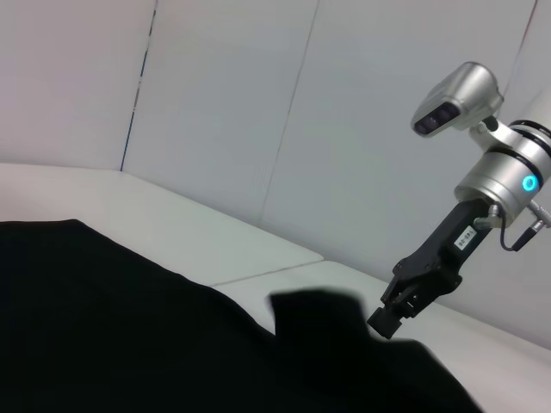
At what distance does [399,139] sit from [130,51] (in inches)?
23.79

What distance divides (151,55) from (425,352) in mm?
853

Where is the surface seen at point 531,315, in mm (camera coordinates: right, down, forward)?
(417, 168, 844)

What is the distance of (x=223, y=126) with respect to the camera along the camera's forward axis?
1.086 metres

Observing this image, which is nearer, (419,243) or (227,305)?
(227,305)

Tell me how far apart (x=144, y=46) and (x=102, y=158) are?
0.261 meters

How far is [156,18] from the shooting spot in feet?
3.754

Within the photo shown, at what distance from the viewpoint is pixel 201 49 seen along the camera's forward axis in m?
1.097

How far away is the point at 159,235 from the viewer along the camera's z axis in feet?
2.701

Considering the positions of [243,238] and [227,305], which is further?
[243,238]

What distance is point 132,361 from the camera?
446 mm

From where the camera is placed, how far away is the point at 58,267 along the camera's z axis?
59.0 centimetres

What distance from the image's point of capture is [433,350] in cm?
67.2

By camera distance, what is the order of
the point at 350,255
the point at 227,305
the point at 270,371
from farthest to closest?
the point at 350,255 → the point at 227,305 → the point at 270,371

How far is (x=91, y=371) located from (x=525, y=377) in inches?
21.07

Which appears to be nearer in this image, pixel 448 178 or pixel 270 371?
pixel 270 371

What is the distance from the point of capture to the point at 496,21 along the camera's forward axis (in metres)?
0.843

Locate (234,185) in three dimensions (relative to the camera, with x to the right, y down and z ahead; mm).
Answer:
(-73, -51, 1084)

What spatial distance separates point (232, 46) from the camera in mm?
1063

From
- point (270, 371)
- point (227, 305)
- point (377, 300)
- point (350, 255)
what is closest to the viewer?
point (270, 371)

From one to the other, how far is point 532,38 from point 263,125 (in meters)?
0.484

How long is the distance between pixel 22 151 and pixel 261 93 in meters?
0.475

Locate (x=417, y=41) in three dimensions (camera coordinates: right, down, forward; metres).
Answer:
(0.250, -0.287, 0.899)
